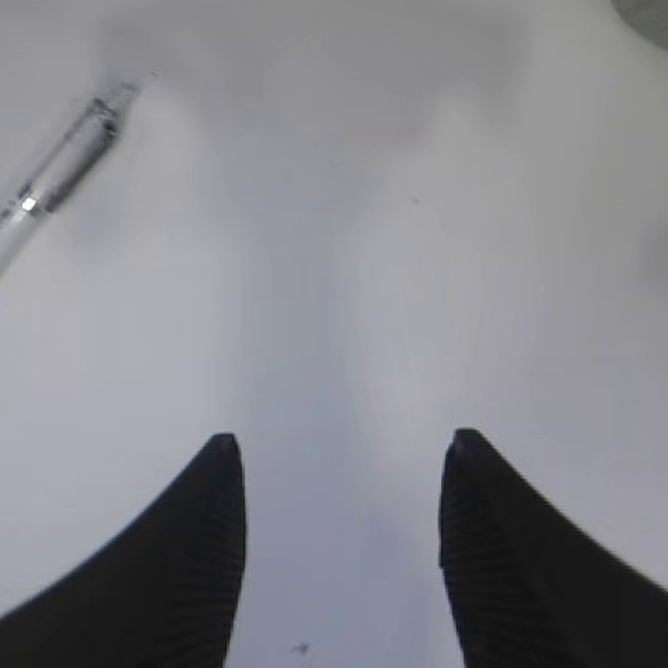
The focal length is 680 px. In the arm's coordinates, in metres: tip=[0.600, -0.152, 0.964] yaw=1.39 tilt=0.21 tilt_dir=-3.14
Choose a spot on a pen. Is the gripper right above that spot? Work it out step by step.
Pen: at (91, 135)
Spot straight below the gripper: (347, 281)
Error right in the image: about -0.103 m
Error up in the image: about 0.059 m
Image right, in the arm's axes = (cos(yaw), sin(yaw)) = (cos(1.39), sin(1.39)) = (0.180, 0.984)
Image up, in the arm's axes = (-sin(yaw), cos(yaw)) = (-0.984, 0.180)
Move = error right * image right + error up * image up = -0.103 * (0.180, 0.984) + 0.059 * (-0.984, 0.180) = (-0.077, -0.091) m
New position = tip + move = (0.600, -0.152) + (-0.077, -0.091) = (0.523, -0.243) m
Length of the move = sqrt((-0.077)^2 + (-0.091)^2) = 0.119 m
Lined up (within 0.02 m)? 0.119 >= 0.02, so no
